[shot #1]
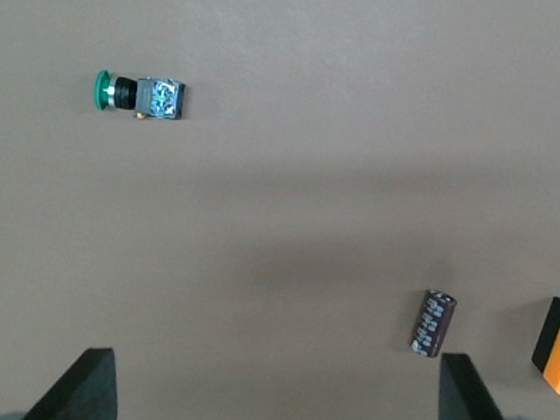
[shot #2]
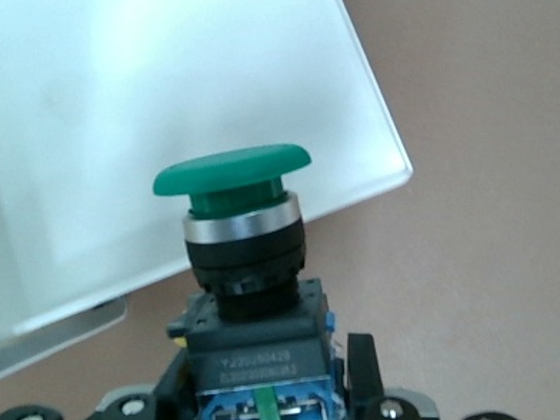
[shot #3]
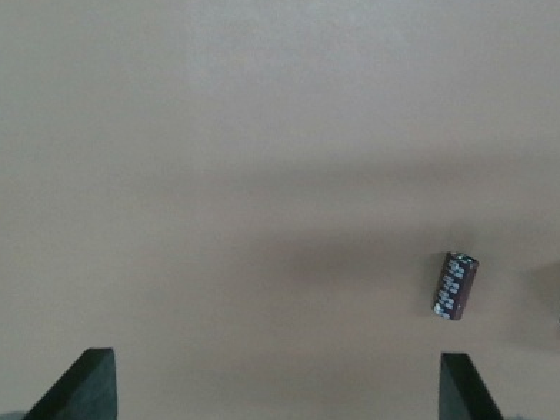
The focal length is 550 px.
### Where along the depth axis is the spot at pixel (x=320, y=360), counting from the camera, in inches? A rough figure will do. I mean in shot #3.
23

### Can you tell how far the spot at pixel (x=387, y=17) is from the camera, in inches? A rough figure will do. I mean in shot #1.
20

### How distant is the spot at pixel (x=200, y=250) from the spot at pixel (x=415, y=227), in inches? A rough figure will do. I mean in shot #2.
11

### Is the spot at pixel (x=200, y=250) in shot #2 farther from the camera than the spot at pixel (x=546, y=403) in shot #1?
Nope.

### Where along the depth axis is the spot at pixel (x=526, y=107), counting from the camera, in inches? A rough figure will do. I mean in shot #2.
15

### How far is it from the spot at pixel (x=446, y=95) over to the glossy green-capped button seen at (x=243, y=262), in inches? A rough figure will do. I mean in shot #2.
12

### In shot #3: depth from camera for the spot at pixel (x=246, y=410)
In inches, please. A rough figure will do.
24

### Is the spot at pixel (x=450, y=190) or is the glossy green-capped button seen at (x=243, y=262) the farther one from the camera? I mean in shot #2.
spot at pixel (x=450, y=190)

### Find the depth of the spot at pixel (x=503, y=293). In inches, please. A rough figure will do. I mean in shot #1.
22

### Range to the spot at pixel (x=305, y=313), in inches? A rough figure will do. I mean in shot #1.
23

